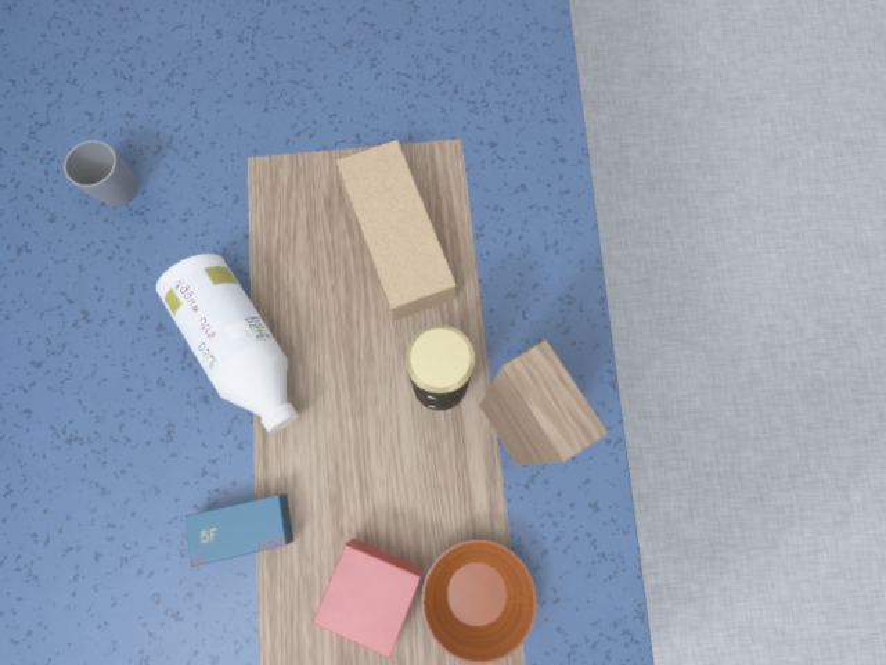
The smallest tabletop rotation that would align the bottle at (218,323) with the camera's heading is 36°.
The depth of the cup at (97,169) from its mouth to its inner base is 1.9 inches.
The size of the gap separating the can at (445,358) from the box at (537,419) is 0.7 inches.
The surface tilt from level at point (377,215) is 0°.
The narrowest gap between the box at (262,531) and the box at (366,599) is 1.9 inches.
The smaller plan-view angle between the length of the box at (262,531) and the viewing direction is 76°.
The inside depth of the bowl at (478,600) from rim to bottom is 1.1 inches.
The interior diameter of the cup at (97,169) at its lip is 1.8 inches.
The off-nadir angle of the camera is 14°.
